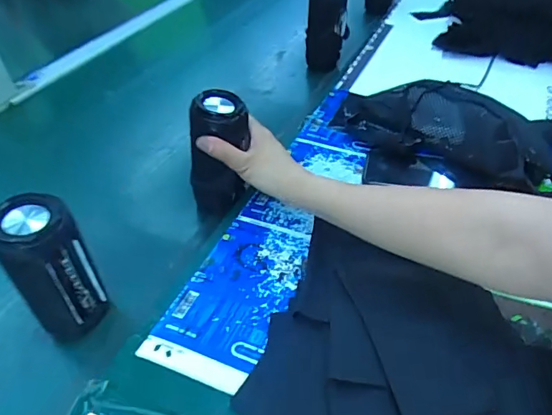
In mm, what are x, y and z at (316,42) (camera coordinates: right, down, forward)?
(71, -287, 792)

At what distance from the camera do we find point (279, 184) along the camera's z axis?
0.51 metres

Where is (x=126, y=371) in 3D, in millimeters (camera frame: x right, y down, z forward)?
(-132, 145, 411)

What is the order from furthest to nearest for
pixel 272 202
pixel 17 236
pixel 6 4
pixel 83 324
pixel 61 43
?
pixel 61 43
pixel 6 4
pixel 272 202
pixel 83 324
pixel 17 236

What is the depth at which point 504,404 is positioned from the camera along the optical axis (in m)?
0.36

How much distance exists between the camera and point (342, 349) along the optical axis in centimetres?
37.6

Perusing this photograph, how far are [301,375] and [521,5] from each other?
2.793 feet

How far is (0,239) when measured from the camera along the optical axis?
35.7 centimetres

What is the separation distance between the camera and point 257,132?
528mm

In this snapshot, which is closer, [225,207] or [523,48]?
[225,207]

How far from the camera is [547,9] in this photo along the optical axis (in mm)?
846

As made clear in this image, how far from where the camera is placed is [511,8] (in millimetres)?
866

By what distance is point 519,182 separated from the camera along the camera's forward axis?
0.54m

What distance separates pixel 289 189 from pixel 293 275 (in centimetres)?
9.6

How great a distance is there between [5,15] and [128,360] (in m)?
1.02

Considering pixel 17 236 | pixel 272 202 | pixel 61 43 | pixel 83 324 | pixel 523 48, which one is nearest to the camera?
pixel 17 236

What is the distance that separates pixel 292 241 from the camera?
51.8cm

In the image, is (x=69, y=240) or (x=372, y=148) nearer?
(x=69, y=240)

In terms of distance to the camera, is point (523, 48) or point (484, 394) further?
point (523, 48)

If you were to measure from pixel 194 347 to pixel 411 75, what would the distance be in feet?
2.35

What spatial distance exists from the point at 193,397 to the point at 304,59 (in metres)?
0.66

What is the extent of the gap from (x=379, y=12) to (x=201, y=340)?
0.85 metres

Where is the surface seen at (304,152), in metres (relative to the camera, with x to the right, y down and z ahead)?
(0.040, -0.076, 0.635)
